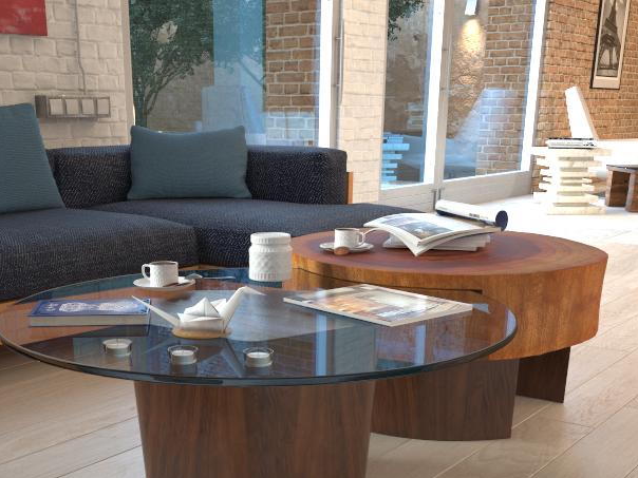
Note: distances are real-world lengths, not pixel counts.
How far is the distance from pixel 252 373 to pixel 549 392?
4.90 ft

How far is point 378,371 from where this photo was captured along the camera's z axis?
1492mm

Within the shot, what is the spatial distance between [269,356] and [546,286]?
987 millimetres

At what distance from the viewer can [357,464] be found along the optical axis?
1905 millimetres

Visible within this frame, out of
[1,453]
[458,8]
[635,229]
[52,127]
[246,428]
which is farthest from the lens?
[458,8]

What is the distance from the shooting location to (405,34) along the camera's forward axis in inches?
292

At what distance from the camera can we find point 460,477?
2109 mm

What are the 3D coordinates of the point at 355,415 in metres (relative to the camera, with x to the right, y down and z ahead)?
(0.08, 0.36, 1.87)

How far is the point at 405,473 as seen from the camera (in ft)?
6.99

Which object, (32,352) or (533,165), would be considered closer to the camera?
(32,352)

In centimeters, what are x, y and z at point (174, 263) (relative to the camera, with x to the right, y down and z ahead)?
(-34, 6, 222)

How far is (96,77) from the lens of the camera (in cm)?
477

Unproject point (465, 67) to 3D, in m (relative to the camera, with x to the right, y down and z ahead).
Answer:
(1.20, -1.37, 8.28)

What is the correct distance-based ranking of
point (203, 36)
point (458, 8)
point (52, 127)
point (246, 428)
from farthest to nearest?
point (458, 8), point (203, 36), point (52, 127), point (246, 428)

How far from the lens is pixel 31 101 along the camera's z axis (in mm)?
4444

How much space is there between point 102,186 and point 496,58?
5.36 m

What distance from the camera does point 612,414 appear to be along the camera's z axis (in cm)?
261

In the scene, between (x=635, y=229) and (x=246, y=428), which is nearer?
(x=246, y=428)

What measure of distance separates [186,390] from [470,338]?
557 millimetres

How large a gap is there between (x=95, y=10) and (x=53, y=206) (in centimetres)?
136

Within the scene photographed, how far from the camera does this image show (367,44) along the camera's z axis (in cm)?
680

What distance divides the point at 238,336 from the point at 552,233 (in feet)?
16.9

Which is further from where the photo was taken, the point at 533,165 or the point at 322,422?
the point at 533,165
